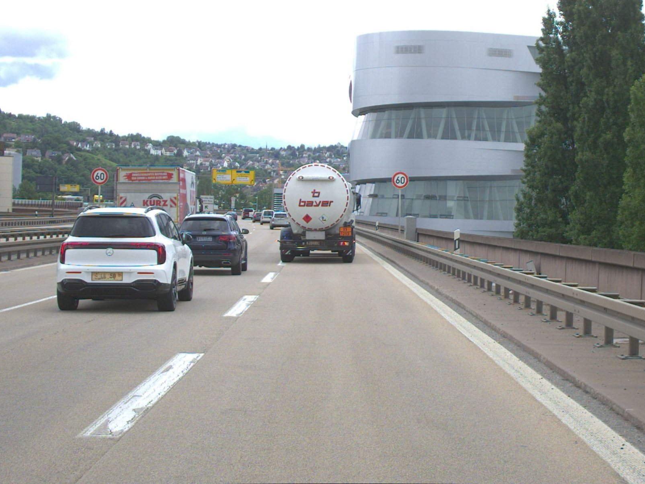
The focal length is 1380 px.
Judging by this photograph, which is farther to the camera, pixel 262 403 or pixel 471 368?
pixel 471 368

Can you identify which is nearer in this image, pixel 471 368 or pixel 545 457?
pixel 545 457

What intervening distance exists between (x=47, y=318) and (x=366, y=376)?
8.39m

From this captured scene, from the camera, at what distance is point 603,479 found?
8197mm

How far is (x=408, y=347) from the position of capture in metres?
16.7

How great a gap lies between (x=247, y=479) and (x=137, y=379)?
5149 mm

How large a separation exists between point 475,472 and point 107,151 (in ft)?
177

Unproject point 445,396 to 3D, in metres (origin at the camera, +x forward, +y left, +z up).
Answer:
(11.99, -1.07, -1.33)

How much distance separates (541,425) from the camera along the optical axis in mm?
10367

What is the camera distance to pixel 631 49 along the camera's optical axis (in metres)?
69.4

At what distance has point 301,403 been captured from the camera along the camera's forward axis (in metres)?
11.5

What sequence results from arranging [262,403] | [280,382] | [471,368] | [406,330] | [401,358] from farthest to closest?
[406,330] > [401,358] > [471,368] > [280,382] > [262,403]

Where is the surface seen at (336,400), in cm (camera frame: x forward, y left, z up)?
(1177, -12, -134)

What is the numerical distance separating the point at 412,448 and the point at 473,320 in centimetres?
1204

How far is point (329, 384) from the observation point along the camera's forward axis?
12799 millimetres

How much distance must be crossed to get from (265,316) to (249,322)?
119 cm

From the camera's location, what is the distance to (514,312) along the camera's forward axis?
2196 centimetres

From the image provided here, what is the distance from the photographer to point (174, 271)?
69.1ft

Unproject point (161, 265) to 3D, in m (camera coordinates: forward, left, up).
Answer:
(20.71, 2.41, -0.35)

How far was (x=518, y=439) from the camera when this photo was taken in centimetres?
969

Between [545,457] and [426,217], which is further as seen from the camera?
[426,217]

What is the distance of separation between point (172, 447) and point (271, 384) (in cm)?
367

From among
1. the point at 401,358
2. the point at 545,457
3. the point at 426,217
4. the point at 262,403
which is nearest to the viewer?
the point at 545,457
